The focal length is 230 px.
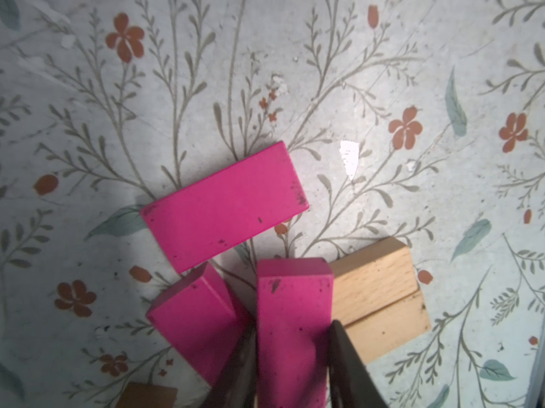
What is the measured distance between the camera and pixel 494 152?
0.111 metres

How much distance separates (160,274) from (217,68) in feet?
0.288

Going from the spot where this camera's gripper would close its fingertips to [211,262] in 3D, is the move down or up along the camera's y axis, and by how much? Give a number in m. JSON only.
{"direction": "up", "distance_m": 0.024}

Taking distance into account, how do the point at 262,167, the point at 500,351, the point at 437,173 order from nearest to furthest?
the point at 262,167 < the point at 437,173 < the point at 500,351

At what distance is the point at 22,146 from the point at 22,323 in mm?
72

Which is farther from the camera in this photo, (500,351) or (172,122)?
(500,351)

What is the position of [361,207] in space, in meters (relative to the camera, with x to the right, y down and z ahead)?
(0.045, 0.002, 0.111)

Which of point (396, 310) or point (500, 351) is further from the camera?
point (500, 351)

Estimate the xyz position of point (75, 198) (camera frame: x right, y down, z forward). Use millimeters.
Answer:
(-79, -2, 100)

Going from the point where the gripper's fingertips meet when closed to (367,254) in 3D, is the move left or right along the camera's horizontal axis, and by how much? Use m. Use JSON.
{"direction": "right", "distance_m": 0.038}

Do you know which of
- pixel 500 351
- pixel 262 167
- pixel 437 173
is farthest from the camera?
pixel 500 351

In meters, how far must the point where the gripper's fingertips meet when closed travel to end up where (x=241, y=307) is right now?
0.028

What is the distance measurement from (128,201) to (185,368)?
0.274 ft

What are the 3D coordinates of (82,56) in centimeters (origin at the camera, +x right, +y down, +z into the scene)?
(-6.9, -5.1, 9.0)

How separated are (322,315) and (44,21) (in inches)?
5.55

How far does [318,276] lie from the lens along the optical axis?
0.279 feet

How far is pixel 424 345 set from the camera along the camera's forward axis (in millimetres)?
133

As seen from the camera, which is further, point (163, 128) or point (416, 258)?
point (416, 258)

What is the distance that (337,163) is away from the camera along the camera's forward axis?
0.347 feet

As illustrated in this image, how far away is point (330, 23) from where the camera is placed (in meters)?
0.093

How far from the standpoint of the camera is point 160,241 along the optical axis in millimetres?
92

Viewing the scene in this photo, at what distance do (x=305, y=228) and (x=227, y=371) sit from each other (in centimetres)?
6.2

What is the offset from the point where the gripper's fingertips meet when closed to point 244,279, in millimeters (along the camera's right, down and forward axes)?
(-21, -16, 18)

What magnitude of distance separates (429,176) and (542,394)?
0.634 feet

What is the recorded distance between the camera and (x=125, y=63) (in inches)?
3.60

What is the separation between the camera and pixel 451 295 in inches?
5.02

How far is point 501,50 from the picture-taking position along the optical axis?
101mm
